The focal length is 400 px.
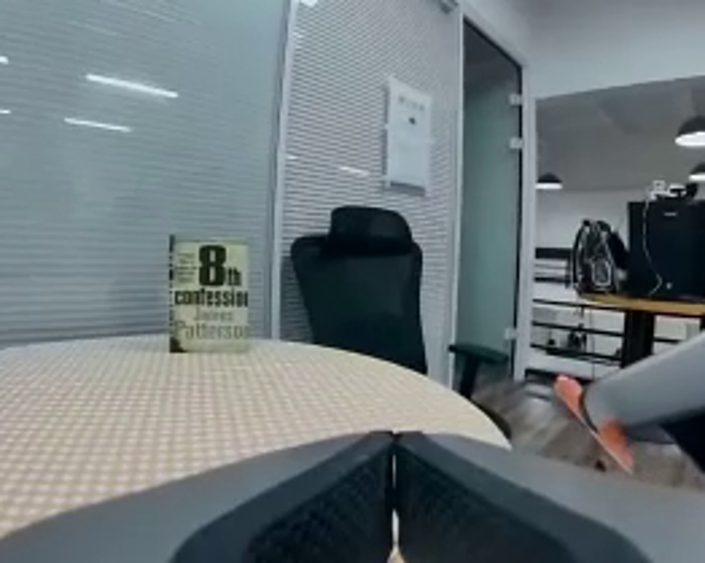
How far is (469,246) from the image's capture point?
276.5cm

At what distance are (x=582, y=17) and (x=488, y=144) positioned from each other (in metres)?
1.265

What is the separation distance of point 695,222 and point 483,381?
1.709 metres

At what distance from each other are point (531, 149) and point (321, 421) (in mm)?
2720

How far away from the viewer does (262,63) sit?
120.4cm

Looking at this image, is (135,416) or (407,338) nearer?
(135,416)

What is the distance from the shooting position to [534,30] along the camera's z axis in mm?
2613

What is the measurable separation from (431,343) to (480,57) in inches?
74.75

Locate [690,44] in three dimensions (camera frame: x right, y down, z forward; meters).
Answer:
(2.272, -1.557, 1.939)

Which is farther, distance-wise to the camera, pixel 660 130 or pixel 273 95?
pixel 660 130

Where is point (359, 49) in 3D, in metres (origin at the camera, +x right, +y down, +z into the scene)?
(0.019, -0.932, 1.481)

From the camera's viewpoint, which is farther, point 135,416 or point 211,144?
point 211,144

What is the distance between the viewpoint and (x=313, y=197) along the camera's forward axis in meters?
1.413

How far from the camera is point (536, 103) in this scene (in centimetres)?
271.0

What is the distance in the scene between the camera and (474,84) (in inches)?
103.17

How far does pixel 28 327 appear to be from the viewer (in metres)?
0.847

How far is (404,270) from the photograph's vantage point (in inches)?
58.58
